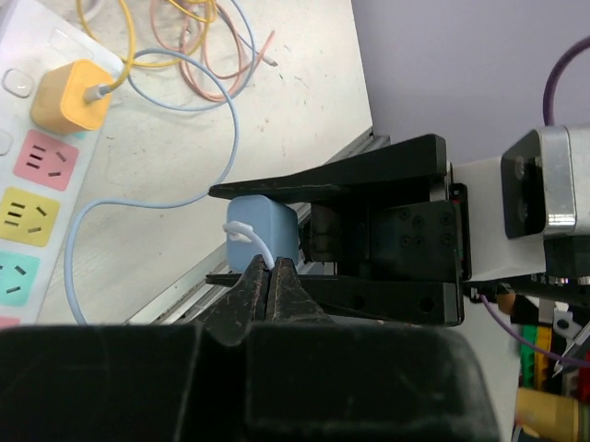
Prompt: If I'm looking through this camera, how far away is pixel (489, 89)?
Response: 66.0 centimetres

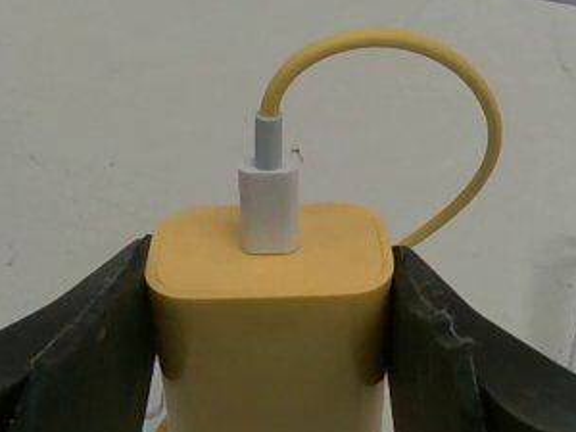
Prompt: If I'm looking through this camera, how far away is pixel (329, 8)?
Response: 44.6 centimetres

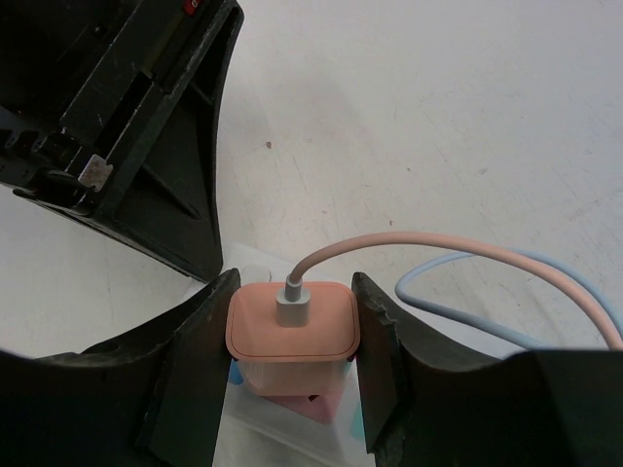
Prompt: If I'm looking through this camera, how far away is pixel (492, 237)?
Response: 24.0 centimetres

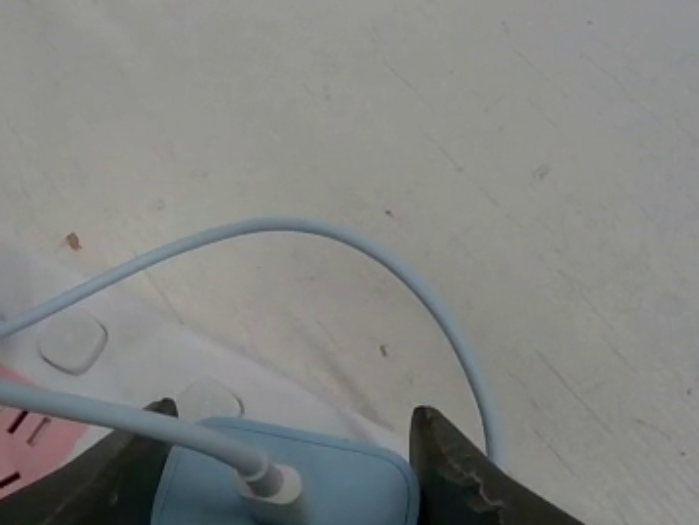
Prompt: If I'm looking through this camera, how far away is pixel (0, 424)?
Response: 18.4 centimetres

